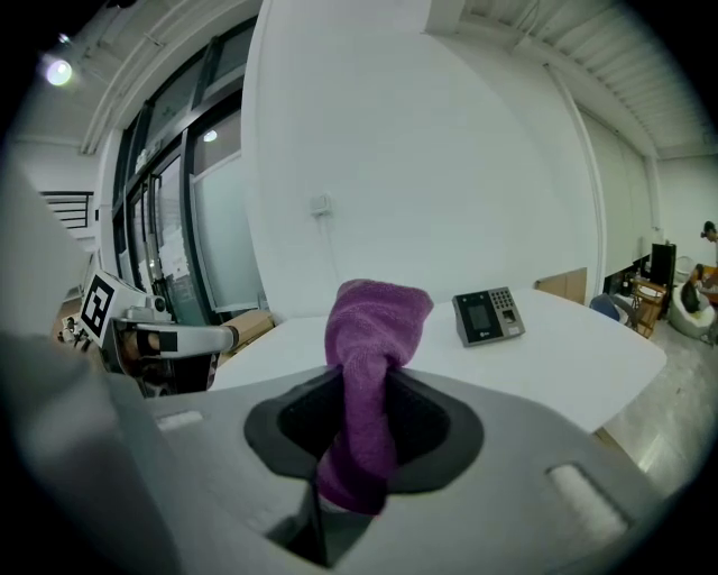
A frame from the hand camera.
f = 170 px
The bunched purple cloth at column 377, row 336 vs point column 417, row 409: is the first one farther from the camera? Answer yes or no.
yes
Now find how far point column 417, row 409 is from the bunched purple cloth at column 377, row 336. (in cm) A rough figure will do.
5 cm
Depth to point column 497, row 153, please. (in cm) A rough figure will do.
59 cm
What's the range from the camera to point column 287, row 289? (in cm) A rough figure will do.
81 cm
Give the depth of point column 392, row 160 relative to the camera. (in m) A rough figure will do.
0.65 m
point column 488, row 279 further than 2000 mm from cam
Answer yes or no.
no
